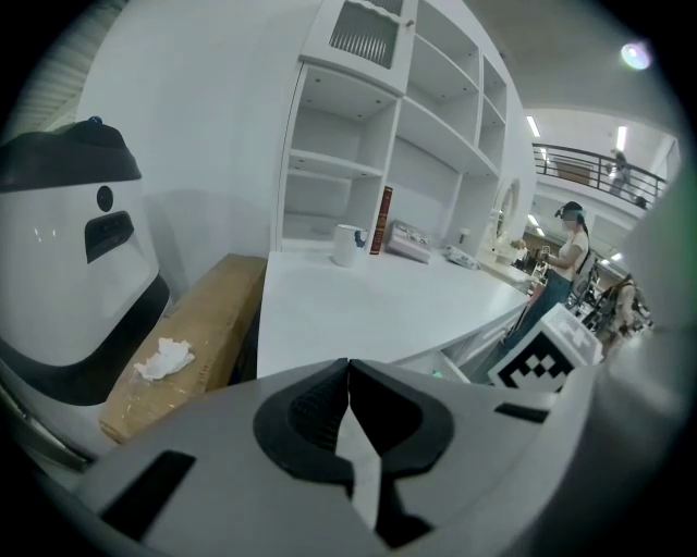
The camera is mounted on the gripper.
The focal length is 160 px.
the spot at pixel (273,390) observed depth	6.4 centimeters
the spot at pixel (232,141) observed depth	41.6 centimeters
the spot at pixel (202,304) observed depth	29.2 centimeters
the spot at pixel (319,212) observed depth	64.8 centimeters
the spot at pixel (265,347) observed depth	15.5 centimeters
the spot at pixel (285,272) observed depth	32.2 centimeters
